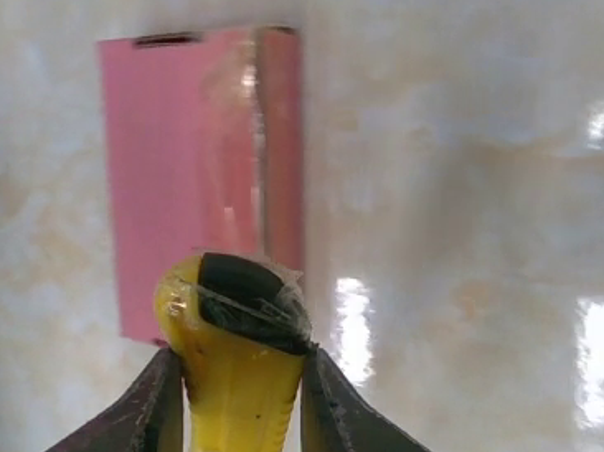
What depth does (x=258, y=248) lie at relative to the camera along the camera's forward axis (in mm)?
238

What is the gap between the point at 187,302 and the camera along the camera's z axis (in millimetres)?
129

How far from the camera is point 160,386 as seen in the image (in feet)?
0.373

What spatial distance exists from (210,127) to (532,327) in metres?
0.132

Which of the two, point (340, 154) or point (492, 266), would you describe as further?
point (340, 154)

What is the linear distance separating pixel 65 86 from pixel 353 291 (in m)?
0.176

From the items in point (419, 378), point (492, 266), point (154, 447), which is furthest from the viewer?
point (419, 378)

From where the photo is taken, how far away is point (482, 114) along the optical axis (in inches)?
8.42

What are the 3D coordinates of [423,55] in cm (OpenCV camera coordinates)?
(4.0, -5.6, 22.1)

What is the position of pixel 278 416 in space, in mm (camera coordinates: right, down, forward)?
(-6, 44, 147)

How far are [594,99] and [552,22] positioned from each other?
1.03 inches

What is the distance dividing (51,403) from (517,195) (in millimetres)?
293

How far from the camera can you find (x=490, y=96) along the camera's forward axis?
21.2cm

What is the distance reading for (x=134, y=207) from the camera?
26.7cm

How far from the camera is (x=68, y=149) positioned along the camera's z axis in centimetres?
32.0

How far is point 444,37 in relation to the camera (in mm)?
216

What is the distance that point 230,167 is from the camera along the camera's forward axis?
237 millimetres

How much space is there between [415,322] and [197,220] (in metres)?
0.091

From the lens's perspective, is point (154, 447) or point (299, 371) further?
point (299, 371)

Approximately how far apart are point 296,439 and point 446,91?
6.27 inches

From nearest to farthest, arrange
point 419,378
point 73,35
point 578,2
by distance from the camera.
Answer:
point 578,2, point 419,378, point 73,35

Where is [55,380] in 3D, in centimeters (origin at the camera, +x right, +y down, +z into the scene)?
(-14.4, 9.0, 36.4)
